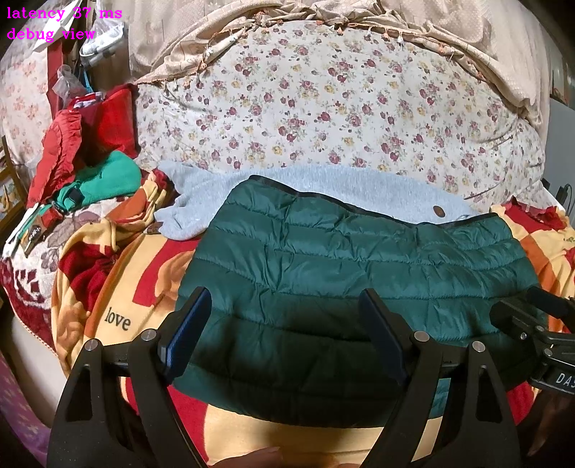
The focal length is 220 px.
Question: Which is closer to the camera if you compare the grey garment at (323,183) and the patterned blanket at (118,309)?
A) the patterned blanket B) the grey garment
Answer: A

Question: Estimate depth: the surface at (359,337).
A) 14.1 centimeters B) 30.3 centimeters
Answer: A

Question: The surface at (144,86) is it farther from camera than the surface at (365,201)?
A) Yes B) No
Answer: A

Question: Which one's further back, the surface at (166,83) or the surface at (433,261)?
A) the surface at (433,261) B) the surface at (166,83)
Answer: B

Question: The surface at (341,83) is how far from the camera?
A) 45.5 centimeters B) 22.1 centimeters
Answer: A

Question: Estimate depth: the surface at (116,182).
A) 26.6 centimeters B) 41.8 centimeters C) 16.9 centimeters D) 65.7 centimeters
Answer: B

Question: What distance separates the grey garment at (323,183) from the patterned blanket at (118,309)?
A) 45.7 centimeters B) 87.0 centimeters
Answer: A

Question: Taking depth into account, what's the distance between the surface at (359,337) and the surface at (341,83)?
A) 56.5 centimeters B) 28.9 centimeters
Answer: A

